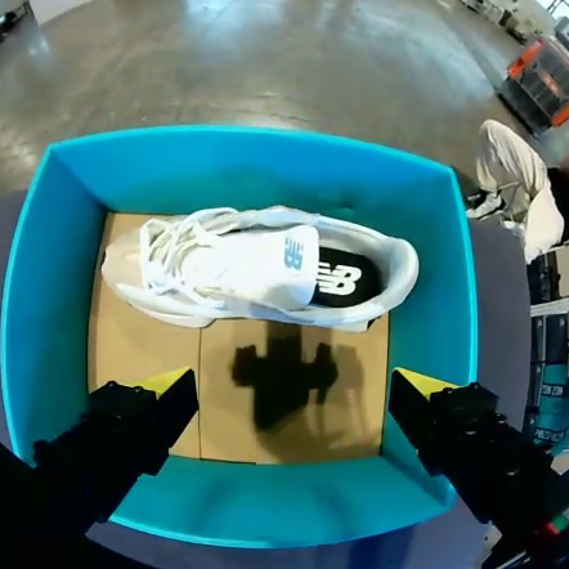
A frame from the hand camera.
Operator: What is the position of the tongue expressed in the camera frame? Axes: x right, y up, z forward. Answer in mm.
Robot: (-20, 5, 194)
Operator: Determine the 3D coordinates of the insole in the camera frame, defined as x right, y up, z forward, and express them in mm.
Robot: (52, -8, 256)
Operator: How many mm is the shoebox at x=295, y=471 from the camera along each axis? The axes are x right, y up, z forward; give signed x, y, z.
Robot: (1, -209, 231)
